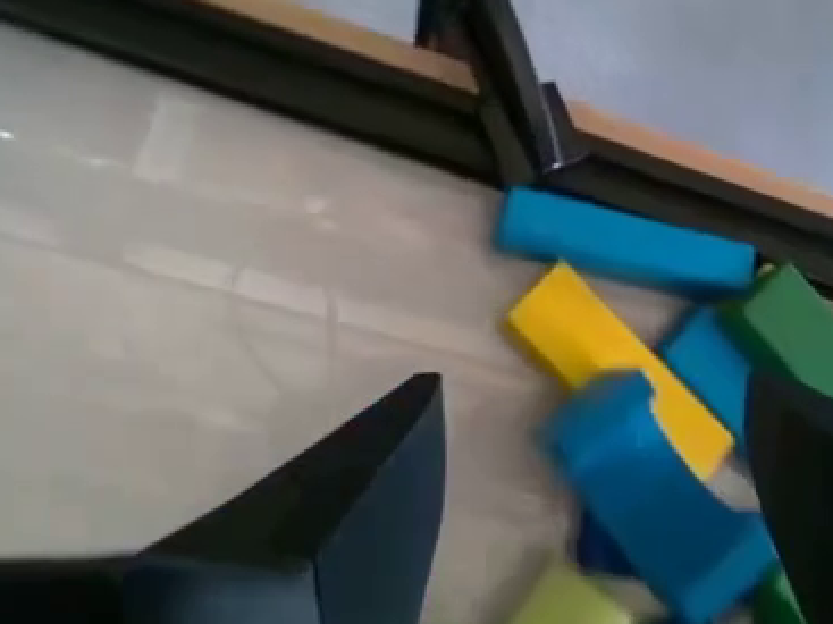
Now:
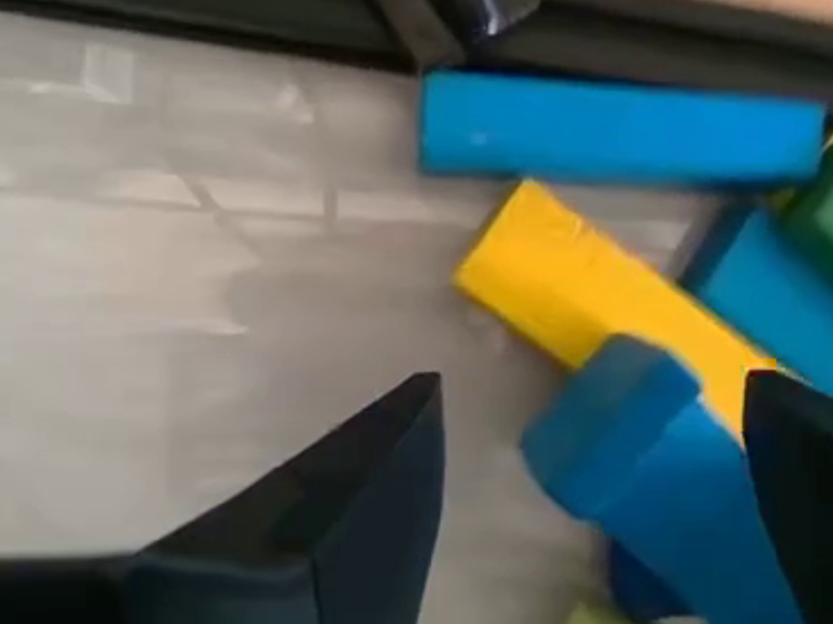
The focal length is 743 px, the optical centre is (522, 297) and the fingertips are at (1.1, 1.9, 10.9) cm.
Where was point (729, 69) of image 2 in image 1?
[699, 215]
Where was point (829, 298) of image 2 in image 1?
[749, 373]
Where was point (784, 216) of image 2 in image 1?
[723, 313]
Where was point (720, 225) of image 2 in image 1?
[681, 316]
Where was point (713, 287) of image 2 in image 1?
[673, 353]
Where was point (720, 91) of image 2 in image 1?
[691, 227]
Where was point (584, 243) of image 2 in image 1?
[594, 308]
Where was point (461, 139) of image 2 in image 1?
[528, 228]
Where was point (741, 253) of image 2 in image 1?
[693, 334]
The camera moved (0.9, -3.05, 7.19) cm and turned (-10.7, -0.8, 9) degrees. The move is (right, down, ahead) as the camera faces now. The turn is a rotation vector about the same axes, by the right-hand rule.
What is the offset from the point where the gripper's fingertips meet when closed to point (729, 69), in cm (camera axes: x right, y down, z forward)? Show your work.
In image 1: (699, 215)
Lens distortion: small
Corrected for the turn = (699, 215) rotated by (10.7, 0.8, -9) degrees = (691, 41)
Parallax in x = 691 - 729 = -38 px
Pixels from centre = 691 - 522 = 169 px
Depth = (focal length · move right - pixels from centre · move ahead) / parallax = (743 · 0.9 - 169 · 7.19) / (-38) = (668.7 - 1215.11) / (-38) = -546.41 / (-38) = 14.4 cm
Right of the camera = (x - centre x) · depth / focal length = (729 - 522) · 14.4 / 743 = 4.0 cm
Down from the camera = (y - centre y) · depth / focal length = (69 - 297) · 14.4 / 743 = -4.4 cm
Offset = (right, down, depth) - fingertips = (4.0, -4.4, 14.4) - (1.1, 1.9, 10.9) = (2.9, -6.3, 3.5) cm
Would the fingertips close on that exact spot? no
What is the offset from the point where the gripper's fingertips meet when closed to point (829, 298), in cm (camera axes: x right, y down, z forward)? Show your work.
In image 1: (749, 373)
Lens distortion: small
Corrected for the turn = (749, 373) rotated by (10.7, 0.8, -9) degrees = (759, 197)
Parallax in y = 197 - 298 = -101 px
Pixels from centre = 197 - 297 = -100 px
Depth = (focal length · move down - pixels from centre · move ahead) / parallax = (743 · (-3.05) - (-100) · 7.19) / (-101) = (-2266.15 - (-719)) / (-101) = -1547.15 / (-101) = 15.3 cm
Right of the camera = (x - centre x) · depth / focal length = (829 - 522) · 15.3 / 743 = 6.3 cm
Down from the camera = (y - centre y) · depth / focal length = (298 - 297) · 15.3 / 743 = 0.0 cm
Offset = (right, down, depth) - fingertips = (6.3, 0.0, 15.3) - (1.1, 1.9, 10.9) = (5.2, -1.9, 4.4) cm
Would the fingertips close on that exact spot? no
